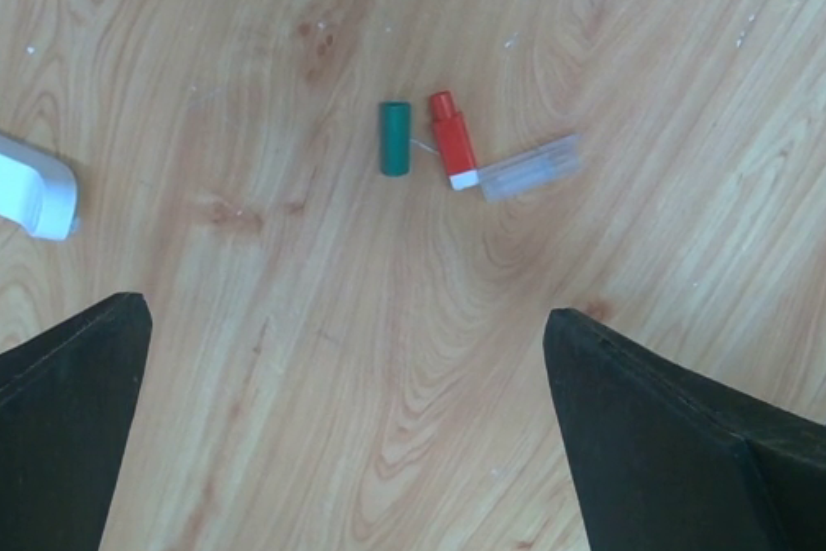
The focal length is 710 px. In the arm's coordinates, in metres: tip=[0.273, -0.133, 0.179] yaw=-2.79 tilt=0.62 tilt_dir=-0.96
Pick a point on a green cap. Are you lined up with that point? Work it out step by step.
Green cap: at (392, 110)
Spot straight below the gripper: (418, 164)
Offset right in the picture ≈ -0.010 m
Offset up in the picture ≈ 0.024 m
Picture right, in the arm's axes = (cos(yaw), sin(yaw)) = (cos(-2.79), sin(-2.79)) = (-0.939, -0.344)
Picture up, in the arm's axes = (-sin(yaw), cos(yaw)) = (0.344, -0.939)
Move = offset right × picture right + offset up × picture up = -0.010 × (-0.939, -0.344) + 0.024 × (0.344, -0.939) = (0.018, -0.019) m
Target = tip + move = (0.273, -0.133) + (0.018, -0.019) = (0.291, -0.152) m
Length of the move = √(0.018² + (-0.019)²) = 0.026 m
Lined up (within 0.02 m)? 0.026 ≥ 0.02, so no
